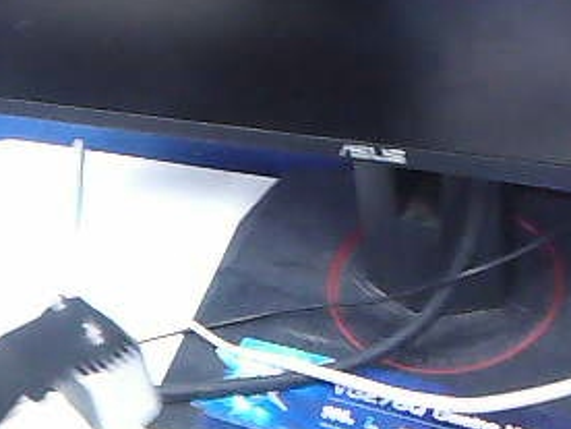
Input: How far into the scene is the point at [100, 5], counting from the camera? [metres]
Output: Approximately 0.397m
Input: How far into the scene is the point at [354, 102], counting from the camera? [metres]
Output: Approximately 0.375m
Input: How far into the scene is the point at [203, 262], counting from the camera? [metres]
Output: Approximately 0.575m
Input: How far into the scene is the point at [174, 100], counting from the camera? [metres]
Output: Approximately 0.422m
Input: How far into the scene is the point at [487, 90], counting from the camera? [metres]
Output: Approximately 0.343m
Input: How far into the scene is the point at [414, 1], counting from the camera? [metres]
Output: Approximately 0.327m
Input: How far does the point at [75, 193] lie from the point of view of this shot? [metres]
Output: Approximately 0.654m
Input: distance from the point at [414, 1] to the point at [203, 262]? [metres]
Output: Approximately 0.285m
